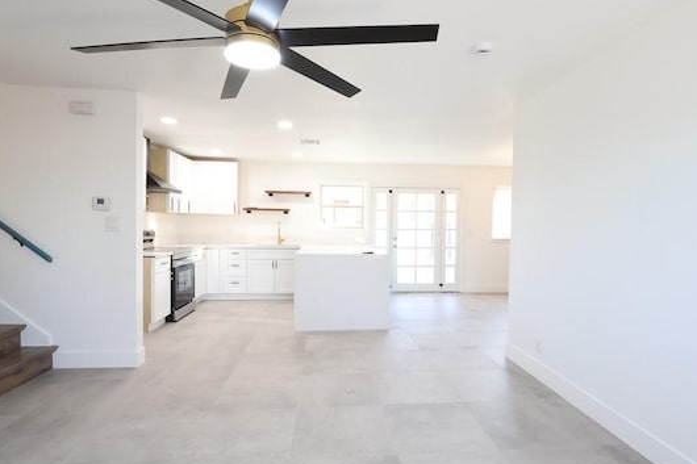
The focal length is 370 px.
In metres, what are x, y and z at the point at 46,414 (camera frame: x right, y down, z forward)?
(-1.99, 1.21, 2.48)

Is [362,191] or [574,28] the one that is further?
[362,191]

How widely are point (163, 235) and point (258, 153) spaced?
2.03m

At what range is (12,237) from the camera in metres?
3.14

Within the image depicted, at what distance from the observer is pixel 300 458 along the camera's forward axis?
202 centimetres

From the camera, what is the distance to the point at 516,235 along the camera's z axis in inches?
136

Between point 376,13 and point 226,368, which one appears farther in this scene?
point 226,368

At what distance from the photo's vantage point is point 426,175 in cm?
697

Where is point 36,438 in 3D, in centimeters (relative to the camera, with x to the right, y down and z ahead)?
(-183, 121, 220)

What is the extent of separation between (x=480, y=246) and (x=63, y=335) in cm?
629

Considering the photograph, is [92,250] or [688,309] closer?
[688,309]

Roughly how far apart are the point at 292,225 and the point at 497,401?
15.8ft

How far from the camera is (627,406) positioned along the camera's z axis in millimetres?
2160

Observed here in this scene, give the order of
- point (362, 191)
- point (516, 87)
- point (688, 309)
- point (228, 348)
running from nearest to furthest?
point (688, 309), point (516, 87), point (228, 348), point (362, 191)

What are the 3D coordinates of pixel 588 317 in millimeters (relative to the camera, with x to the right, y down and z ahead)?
(1630, 581, 2489)

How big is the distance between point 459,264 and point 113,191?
5.69 m

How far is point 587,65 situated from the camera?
8.21 ft

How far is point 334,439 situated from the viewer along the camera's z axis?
2.19 metres

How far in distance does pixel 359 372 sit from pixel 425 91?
243cm

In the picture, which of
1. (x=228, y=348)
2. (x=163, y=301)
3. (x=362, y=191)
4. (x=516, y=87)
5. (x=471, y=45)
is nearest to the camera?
(x=471, y=45)

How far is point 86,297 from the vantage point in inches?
129

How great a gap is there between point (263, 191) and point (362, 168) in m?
1.83

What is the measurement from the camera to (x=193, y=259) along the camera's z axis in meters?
5.57
